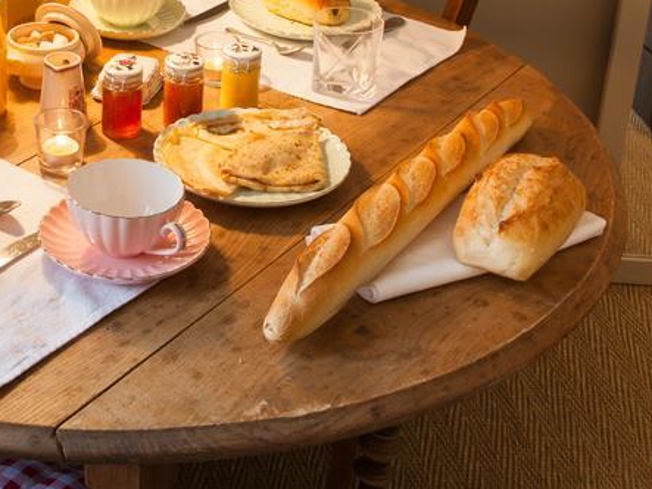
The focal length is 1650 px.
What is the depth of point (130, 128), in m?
1.800
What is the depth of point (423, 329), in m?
1.485
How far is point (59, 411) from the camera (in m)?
1.371
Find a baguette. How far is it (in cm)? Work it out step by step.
Position in the image: (389, 220)
Edge pixels: (265, 333), (521, 102)
Size in the image = sqrt((521 - 265)^2 + (333 - 102)^2) = 345 px
Physical size: about 32.5 cm
Distance = focal length * physical size / size in the image = 1650 * 32.5 / 345 = 155.4 cm
